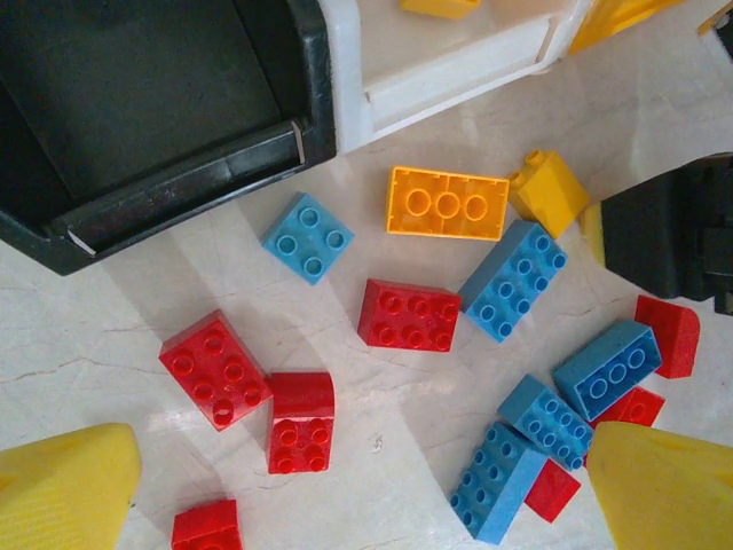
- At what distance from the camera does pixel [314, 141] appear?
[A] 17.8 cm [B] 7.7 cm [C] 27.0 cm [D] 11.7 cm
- [A]
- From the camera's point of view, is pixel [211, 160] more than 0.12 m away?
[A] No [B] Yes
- [B]
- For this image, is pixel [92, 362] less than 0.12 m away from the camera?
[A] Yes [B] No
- [B]
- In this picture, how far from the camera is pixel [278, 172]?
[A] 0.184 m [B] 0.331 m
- [A]
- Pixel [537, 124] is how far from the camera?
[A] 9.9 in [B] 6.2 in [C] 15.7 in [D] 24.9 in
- [A]
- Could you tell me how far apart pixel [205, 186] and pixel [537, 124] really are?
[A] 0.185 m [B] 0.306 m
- [A]
